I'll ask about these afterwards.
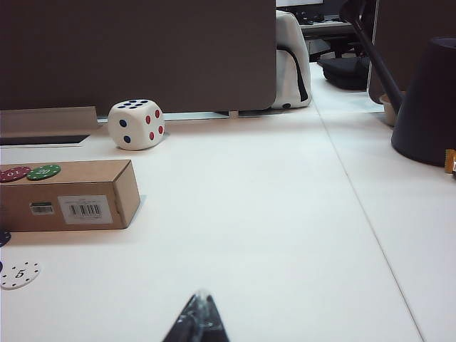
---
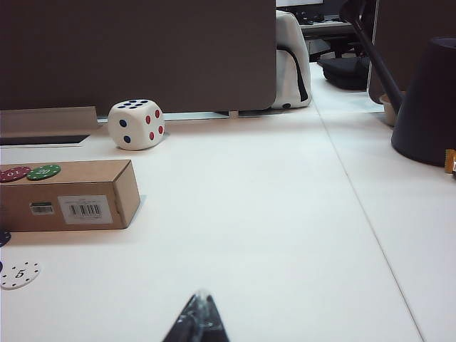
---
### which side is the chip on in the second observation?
left

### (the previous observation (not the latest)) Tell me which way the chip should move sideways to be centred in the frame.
right

